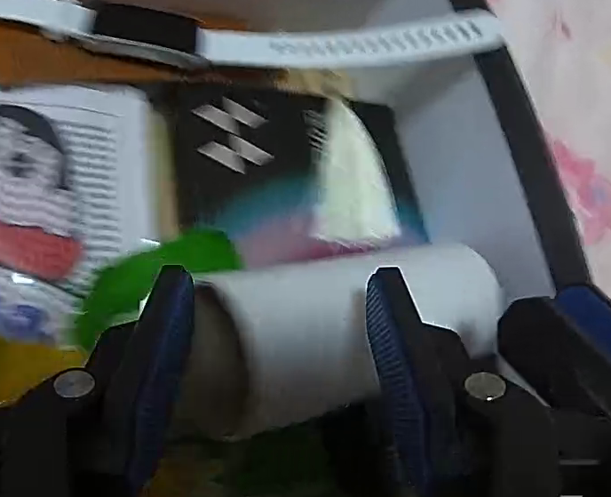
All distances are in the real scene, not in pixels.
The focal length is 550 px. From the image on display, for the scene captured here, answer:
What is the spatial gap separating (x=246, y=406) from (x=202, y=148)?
98 millimetres

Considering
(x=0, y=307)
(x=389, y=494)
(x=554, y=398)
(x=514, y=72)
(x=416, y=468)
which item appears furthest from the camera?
(x=514, y=72)

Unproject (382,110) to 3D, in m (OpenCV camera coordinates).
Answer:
(0.035, -0.061, 0.237)

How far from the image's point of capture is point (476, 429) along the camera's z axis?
0.078m

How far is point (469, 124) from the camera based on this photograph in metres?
0.204

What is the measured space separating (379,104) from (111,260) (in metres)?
0.149

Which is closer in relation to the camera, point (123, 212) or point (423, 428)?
point (423, 428)

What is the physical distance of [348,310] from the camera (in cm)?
12.9

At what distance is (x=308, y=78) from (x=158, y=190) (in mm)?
83

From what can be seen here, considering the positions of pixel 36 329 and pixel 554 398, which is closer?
pixel 554 398

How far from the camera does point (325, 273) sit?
0.134 metres

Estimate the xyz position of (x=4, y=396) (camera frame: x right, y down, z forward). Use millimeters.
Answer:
(-60, 33, 97)

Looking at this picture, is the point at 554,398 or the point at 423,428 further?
the point at 554,398

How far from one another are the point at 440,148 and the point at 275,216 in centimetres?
7.8

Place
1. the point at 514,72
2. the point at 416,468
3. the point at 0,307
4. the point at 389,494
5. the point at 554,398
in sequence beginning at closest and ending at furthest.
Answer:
the point at 416,468, the point at 554,398, the point at 0,307, the point at 389,494, the point at 514,72

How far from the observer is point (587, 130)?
1.031ft

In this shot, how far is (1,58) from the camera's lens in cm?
15.1

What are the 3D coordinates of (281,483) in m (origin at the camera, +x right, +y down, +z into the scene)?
(-0.006, 0.069, 0.149)

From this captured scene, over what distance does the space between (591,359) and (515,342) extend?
2.0 cm

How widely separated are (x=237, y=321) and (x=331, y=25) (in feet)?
0.582

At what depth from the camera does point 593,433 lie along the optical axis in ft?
0.247

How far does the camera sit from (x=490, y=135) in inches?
7.68

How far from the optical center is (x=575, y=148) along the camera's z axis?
1.002 feet
